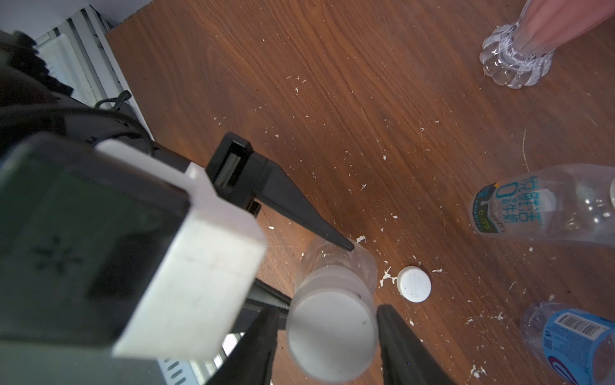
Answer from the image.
> The squarish bottle near [554, 203] lands on which side, left or right, if the image is flipped top-to-bottom?
right
> If a pan meant to centre the white cap near [413, 281] went the wrong way, which edge of the view would the white cap near [413, 281] drift toward, left or right?
right
